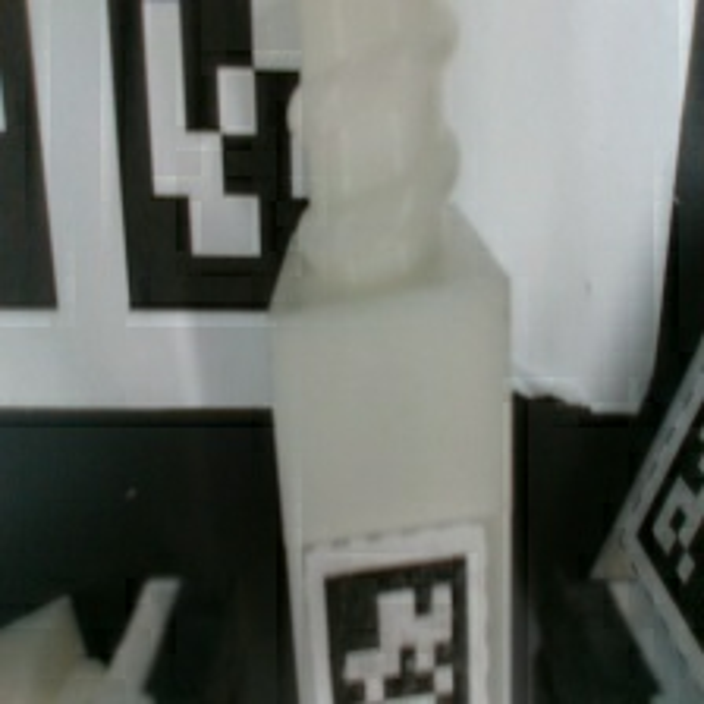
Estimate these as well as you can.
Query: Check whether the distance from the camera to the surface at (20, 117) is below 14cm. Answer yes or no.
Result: Yes.
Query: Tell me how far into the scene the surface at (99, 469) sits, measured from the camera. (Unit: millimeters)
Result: Approximately 98mm.
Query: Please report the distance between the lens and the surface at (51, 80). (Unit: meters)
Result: Approximately 0.085m.
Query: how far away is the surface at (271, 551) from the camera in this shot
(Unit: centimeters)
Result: Approximately 10.3cm.
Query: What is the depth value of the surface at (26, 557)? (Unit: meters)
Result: Approximately 0.101m.
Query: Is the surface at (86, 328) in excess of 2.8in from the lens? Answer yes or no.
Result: Yes.
